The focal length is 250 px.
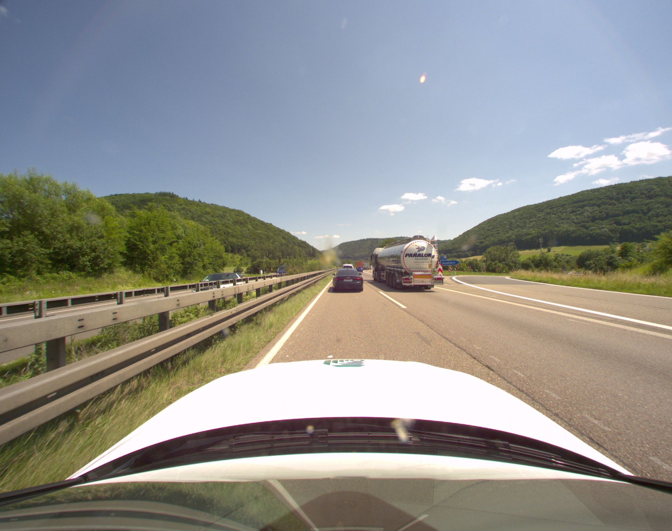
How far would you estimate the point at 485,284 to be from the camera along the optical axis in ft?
63.5

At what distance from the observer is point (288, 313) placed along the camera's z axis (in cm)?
775

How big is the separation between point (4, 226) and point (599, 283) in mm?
43666

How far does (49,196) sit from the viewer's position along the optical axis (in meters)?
23.2

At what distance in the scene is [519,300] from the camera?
10.5 meters

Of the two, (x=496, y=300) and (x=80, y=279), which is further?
(x=80, y=279)

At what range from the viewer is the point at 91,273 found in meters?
26.5

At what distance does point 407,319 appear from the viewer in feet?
23.6

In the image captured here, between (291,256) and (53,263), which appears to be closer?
(291,256)

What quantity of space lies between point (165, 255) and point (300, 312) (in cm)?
3467

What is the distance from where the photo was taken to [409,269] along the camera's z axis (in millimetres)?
14935

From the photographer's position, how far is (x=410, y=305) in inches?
368

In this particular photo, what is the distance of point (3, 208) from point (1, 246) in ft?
9.28

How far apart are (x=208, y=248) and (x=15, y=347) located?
163 feet

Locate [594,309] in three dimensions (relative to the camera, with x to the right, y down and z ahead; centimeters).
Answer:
(819, 144, 812)

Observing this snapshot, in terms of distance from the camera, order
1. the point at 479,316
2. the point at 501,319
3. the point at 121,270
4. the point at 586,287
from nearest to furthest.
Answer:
the point at 501,319
the point at 479,316
the point at 586,287
the point at 121,270

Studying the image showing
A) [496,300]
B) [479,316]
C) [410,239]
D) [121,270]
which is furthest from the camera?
[121,270]

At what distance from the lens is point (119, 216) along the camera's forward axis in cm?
3143

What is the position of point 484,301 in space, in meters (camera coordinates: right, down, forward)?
(5.88, 1.51, 10.29)

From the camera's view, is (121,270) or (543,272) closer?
(543,272)

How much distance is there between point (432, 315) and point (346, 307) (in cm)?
306

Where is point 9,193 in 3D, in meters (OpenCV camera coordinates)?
(-27.33, -5.78, 20.75)

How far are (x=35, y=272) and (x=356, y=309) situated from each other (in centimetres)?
2838
